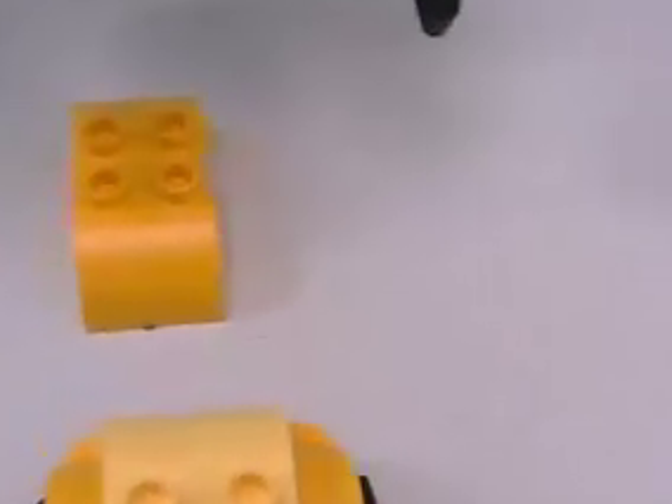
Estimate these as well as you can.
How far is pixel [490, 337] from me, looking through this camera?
Judging by eye, pixel [490, 337] is 21.5 cm from the camera.
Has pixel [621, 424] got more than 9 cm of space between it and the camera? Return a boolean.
True
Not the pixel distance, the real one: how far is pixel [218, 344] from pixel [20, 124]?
The distance from pixel [218, 344] to pixel [20, 124] is 8.7 cm.
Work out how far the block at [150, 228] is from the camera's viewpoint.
Relative to the camera, the block at [150, 228] sits at a depth of 20.1 cm.
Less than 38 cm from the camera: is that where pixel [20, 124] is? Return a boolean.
True
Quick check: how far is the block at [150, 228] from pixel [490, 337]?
The estimated distance from pixel [490, 337] to the block at [150, 228] is 8.1 cm.
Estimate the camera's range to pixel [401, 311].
The distance from the camera to pixel [401, 311] is 21.7 cm.
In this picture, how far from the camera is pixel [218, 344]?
Seen from the camera, pixel [218, 344] lies at a depth of 20.9 cm.
